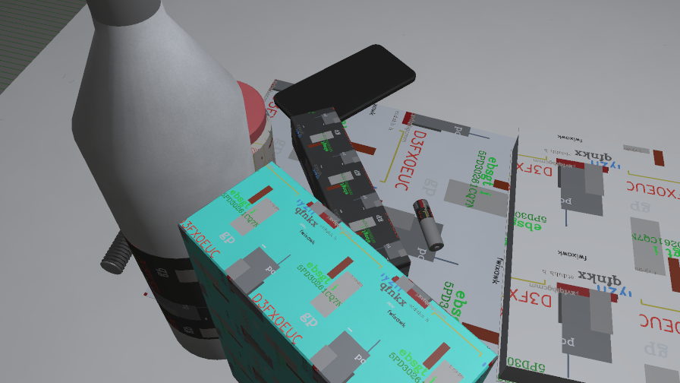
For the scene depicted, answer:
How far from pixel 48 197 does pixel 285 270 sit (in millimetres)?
383

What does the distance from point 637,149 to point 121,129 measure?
48.6 cm

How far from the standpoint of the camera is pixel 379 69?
26.11 inches

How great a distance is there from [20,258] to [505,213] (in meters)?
0.444

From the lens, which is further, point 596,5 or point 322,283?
point 596,5

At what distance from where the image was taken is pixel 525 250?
488 mm

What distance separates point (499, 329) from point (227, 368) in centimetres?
22.3

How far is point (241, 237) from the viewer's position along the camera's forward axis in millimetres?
282

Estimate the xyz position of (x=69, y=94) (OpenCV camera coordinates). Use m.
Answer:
(-0.300, -0.107, 0.643)

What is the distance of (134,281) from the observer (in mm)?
503

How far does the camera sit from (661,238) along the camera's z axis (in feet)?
1.631

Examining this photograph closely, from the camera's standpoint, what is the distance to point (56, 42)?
69.7cm

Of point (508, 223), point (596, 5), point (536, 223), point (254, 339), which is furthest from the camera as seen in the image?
point (596, 5)

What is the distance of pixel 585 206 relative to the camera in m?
0.517

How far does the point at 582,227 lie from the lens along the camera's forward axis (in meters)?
0.503

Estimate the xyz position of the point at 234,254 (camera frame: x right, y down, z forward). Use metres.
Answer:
(-0.050, 0.030, 0.276)

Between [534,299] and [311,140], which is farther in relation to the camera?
[311,140]
